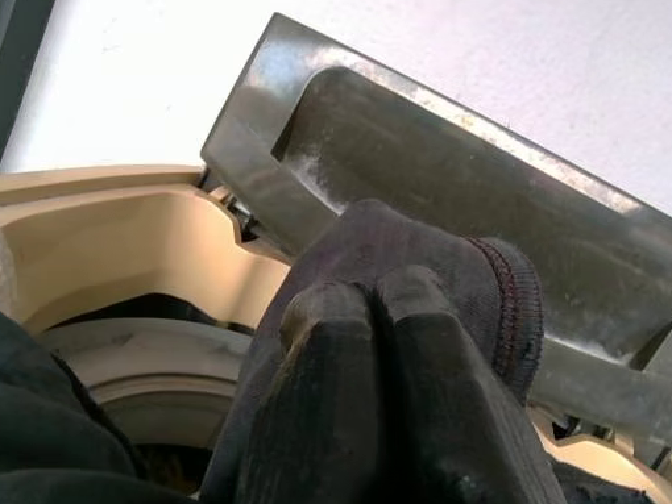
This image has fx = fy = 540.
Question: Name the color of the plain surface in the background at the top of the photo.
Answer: Whitish, with a faint pink tint

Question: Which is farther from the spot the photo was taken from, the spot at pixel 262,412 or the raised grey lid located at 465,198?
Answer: The raised grey lid located at 465,198

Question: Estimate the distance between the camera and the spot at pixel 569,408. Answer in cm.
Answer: 38.8 centimetres

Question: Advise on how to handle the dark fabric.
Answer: Keep a firm pinch on the fabric and move it gently so it doesn't snag on the metal edges.

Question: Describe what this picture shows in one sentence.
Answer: Dark gripper fingers hold a piece of dark fabric with a stitched, ribbed edge in front of a worn metal panel and a beige plastic housing with a round opening.

